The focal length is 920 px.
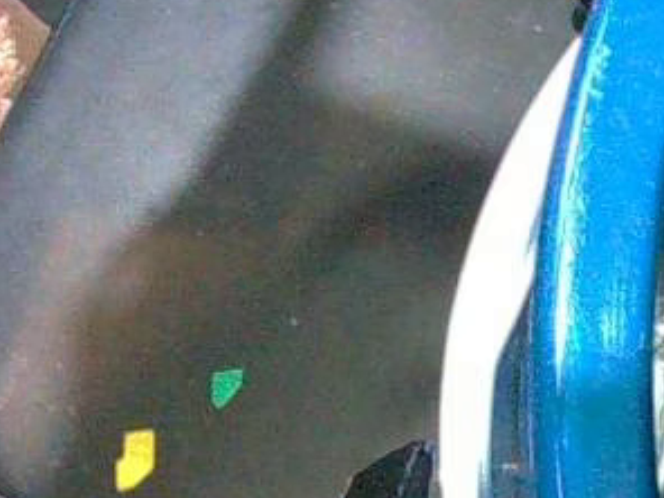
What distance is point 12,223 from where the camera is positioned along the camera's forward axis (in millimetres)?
535

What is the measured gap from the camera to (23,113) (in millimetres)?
563

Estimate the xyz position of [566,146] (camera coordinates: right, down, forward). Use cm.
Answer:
(3.0, -1.3, 11.3)

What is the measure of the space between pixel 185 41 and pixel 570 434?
1.554 feet

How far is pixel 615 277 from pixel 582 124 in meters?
0.020

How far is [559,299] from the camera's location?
0.108 meters

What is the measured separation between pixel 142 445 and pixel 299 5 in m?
0.249

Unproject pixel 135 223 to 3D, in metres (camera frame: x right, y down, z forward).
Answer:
(-0.101, -0.013, 0.507)

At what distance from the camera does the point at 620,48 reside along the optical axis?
0.115 m

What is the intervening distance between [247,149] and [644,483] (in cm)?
41.9

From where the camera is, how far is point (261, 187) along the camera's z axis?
48.8 centimetres

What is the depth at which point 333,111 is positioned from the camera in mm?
489

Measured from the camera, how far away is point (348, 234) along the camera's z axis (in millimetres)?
462

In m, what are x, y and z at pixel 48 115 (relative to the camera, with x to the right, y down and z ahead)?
(-0.157, -0.074, 0.556)

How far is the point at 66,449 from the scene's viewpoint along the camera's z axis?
18.32 inches

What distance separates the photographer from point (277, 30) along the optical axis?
52.0 cm

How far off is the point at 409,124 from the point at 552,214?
364 mm
